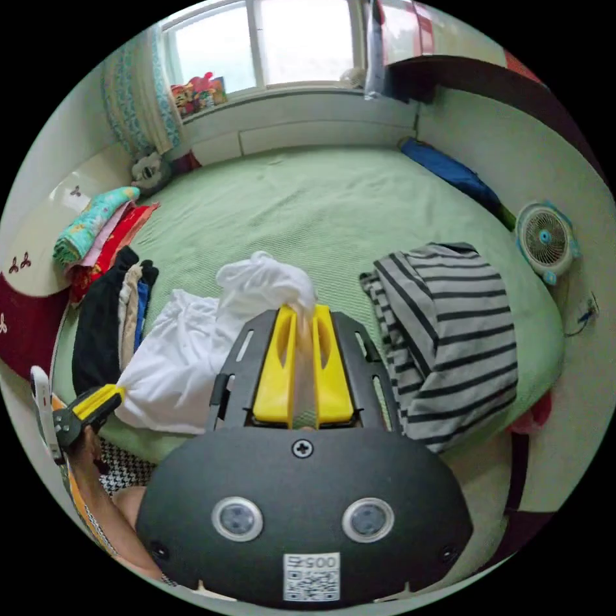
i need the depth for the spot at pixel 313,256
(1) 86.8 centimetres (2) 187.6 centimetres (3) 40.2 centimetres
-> (3) 40.2 centimetres
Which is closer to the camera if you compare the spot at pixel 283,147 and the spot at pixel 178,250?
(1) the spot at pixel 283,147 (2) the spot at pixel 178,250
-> (2) the spot at pixel 178,250
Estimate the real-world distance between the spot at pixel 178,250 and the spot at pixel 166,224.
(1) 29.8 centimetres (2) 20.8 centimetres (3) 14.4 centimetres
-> (1) 29.8 centimetres
